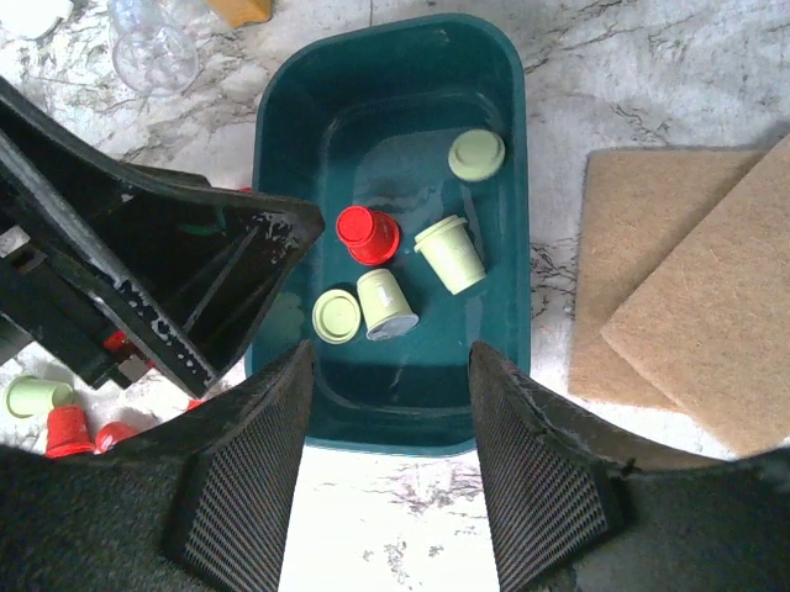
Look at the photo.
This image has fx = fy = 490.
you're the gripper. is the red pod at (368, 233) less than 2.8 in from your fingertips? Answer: nope
